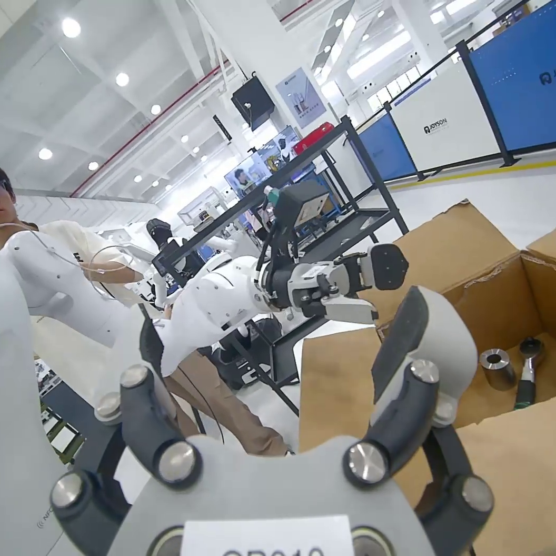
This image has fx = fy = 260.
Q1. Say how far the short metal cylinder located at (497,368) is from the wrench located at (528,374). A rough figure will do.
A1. 0.04 m.

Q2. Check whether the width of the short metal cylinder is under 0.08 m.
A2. Yes.

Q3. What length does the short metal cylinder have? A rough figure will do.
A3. 0.06 m.

